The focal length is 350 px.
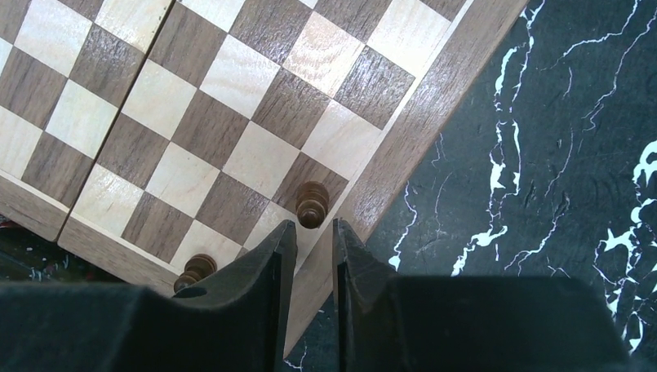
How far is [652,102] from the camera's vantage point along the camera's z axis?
0.653 feet

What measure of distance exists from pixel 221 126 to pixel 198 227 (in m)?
0.056

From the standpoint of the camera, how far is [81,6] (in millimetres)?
169

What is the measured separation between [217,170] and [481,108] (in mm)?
151

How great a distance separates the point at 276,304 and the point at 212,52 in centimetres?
12.4

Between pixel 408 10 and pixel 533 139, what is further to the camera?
pixel 533 139

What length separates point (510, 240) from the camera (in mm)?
216

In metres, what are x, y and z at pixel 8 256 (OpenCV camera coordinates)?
(-0.159, 0.035, 0.175)

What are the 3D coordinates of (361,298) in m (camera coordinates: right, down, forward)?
(0.006, 0.022, 0.068)

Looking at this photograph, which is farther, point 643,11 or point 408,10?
point 643,11

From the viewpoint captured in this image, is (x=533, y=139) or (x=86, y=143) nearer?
(x=86, y=143)

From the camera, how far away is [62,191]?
186 millimetres

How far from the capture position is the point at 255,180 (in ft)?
0.606

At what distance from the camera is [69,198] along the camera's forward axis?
0.187 metres

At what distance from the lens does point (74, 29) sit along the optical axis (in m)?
0.171

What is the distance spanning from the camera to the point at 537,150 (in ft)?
0.673

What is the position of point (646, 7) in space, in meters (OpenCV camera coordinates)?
(0.173, -0.097, 0.189)

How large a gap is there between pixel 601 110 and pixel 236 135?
0.205 metres

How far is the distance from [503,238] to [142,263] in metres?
0.211

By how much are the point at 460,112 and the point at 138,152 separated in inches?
6.95

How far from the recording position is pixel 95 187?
0.186 metres
